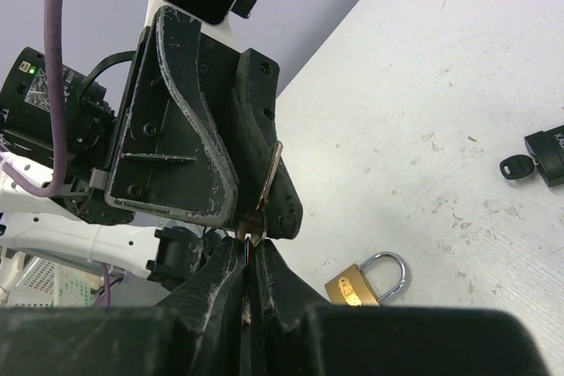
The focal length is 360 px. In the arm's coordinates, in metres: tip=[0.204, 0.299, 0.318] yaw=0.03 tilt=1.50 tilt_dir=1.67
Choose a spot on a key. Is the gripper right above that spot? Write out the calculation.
Key: pixel (252, 221)
Spot straight below the gripper: (464, 357)
Gap right in the image ≈ 0.012 m (measured parallel to the ground, though from here the point appears left of the landing spot)
Gap up in the image ≈ 0.002 m
Image right, in the arm's axes = (cos(yaw), sin(yaw)) = (cos(0.03), sin(0.03)) = (1.000, 0.030)
Image up, in the arm's axes = (-sin(yaw), cos(yaw)) = (-0.030, 1.000)
Move = gap right * image right + gap up * image up = 0.012 * (1.000, 0.030) + 0.002 * (-0.030, 1.000) = (0.012, 0.002) m
New position = tip + move = (0.204, 0.299) + (0.012, 0.002) = (0.216, 0.301) m
Length of the move = sqrt(0.012^2 + 0.002^2) = 0.012 m
Lined up (within 0.02 m)? 0.012 < 0.02, so yes
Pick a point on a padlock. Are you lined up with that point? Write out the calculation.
Padlock: pixel (348, 288)
Spot straight below the gripper: (464, 357)
Gap right in the image ≈ -0.103 m
Gap up in the image ≈ 0.092 m
Image right, in the arm's axes = (cos(yaw), sin(yaw)) = (cos(0.03), sin(0.03)) = (1.000, 0.030)
Image up, in the arm's axes = (-sin(yaw), cos(yaw)) = (-0.030, 1.000)
Move = gap right * image right + gap up * image up = -0.103 * (1.000, 0.030) + 0.092 * (-0.030, 1.000) = (-0.106, 0.089) m
New position = tip + move = (0.204, 0.299) + (-0.106, 0.089) = (0.098, 0.388) m
Length of the move = sqrt((-0.106)^2 + 0.089^2) = 0.138 m
Lined up (within 0.02 m)? 0.138 >= 0.02, so no
